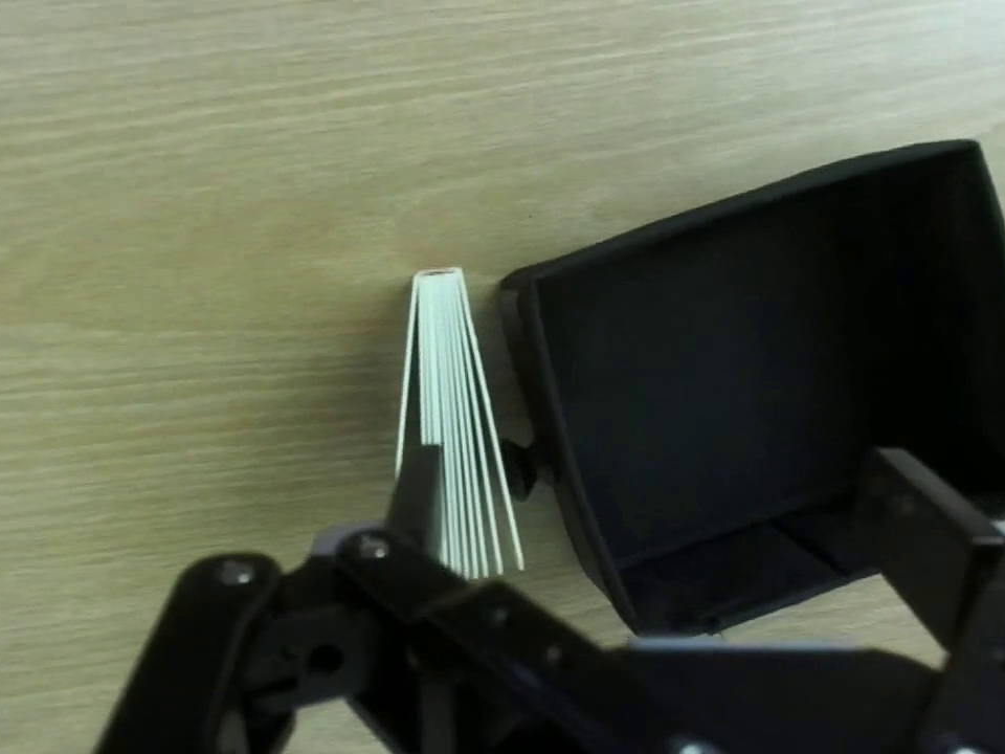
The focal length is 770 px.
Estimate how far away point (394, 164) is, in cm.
29.8
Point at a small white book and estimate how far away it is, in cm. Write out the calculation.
Position in the image: (444, 385)
Edge pixels: (399, 435), (493, 415)
Apparent span = sqrt((493 - 399)**2 + (435 - 415)**2) = 96 px
Actual span ~ 2.8 cm
Depth = focal length * actual span / apparent span = 770 * 2.8 / 96 = 22.5 cm
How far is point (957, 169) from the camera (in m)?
0.270
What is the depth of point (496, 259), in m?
0.308
